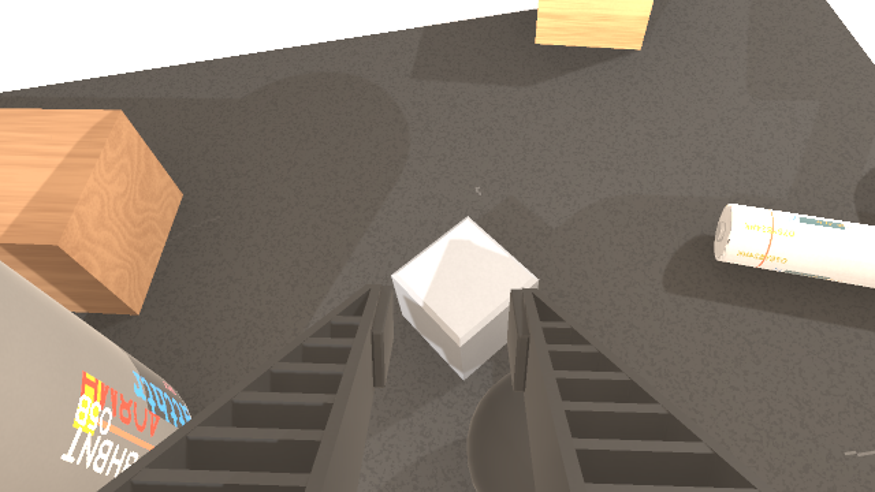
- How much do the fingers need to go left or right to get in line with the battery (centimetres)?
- 10.2 centimeters right, more or less.
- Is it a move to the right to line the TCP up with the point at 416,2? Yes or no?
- no
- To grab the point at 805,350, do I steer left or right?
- From what I can see, right.
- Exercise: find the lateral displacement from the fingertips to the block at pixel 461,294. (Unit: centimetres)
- Estimate: 0.3 centimeters right.
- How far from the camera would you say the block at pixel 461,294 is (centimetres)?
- Estimated at 16.5 centimeters.
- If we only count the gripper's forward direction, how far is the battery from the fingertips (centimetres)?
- 4.9 centimeters in the pointing direction.
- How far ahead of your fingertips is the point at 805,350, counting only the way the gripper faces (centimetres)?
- Estimated 3.6 centimeters.
